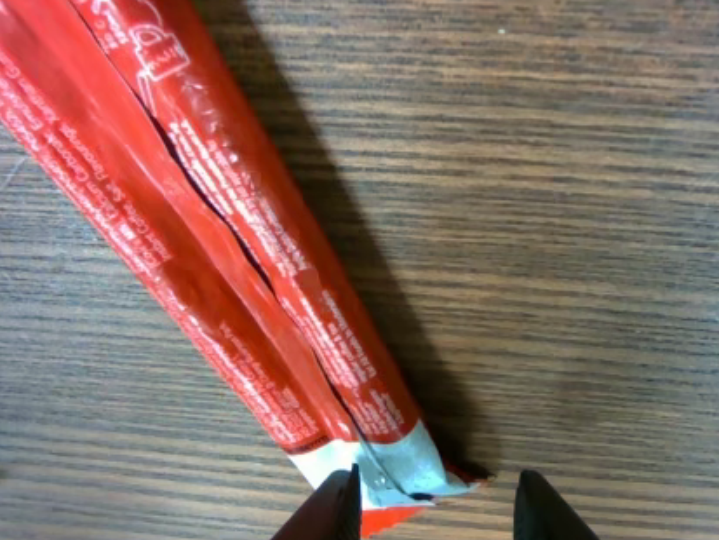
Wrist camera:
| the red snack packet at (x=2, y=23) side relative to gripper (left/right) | left |
